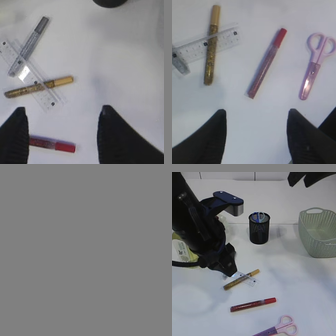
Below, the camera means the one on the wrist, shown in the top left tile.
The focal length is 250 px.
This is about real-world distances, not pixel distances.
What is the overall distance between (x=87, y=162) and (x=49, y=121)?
9.3 cm

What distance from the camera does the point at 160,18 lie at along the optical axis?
426 mm

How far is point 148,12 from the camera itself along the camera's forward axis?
43.0 cm

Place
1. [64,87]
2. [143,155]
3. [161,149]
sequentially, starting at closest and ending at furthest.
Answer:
1. [143,155]
2. [161,149]
3. [64,87]

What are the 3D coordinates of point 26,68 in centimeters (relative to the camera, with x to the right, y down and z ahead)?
(-10.1, -2.5, 44.9)

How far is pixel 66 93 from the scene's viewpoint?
0.444 m

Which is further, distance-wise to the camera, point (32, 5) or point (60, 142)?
point (32, 5)

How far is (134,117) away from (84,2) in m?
0.224

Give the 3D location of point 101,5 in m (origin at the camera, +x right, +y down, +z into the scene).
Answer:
(0.035, -0.138, 0.442)

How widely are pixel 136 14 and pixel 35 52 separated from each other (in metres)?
0.195

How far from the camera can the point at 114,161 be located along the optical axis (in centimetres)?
9.4

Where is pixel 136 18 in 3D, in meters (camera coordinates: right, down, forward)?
(0.095, -0.110, 0.433)

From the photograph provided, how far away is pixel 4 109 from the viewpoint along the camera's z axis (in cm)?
46.2

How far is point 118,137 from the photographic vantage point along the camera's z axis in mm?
91

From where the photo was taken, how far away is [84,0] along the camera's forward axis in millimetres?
454

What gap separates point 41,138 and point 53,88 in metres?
0.090

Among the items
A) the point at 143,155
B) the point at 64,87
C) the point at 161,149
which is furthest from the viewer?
the point at 64,87

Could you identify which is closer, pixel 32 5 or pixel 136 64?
pixel 136 64

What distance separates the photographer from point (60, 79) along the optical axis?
436 millimetres

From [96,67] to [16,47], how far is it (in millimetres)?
161

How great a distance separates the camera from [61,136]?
0.438 metres

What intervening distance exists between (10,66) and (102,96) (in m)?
0.177

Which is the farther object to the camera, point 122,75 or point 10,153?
point 122,75
